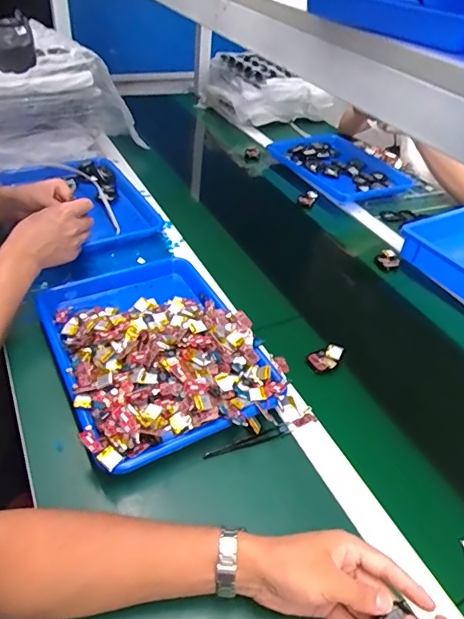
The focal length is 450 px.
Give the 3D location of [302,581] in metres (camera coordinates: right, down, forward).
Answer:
(0.058, 0.224, 0.371)

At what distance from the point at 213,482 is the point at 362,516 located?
18.2cm

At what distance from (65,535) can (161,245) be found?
21.53 inches

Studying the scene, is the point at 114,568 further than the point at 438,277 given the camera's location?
No

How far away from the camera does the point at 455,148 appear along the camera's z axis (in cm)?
31.6

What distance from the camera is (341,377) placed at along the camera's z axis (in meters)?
0.628

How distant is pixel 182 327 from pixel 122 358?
89 millimetres

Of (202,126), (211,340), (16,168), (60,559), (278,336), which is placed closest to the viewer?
(60,559)

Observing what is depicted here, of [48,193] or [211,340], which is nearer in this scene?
[211,340]

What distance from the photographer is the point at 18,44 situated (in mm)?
533

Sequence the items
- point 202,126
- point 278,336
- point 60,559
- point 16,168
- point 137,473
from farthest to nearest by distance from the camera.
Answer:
point 202,126
point 16,168
point 278,336
point 137,473
point 60,559

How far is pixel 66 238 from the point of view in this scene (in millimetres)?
625

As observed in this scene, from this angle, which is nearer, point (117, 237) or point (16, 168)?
point (117, 237)

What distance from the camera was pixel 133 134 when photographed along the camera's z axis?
111.3 cm

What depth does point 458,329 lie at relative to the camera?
2.522ft

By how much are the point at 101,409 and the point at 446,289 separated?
607 millimetres

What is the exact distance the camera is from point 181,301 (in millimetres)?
694

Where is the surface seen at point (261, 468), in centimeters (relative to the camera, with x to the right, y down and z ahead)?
(3.5, 19.3, 54.7)

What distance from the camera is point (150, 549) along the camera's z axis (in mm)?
386

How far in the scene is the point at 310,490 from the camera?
55.5 cm

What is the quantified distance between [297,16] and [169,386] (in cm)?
40.2

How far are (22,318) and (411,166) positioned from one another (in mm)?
1036

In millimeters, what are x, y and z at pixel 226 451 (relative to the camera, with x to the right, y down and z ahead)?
(-6, 167, 531)
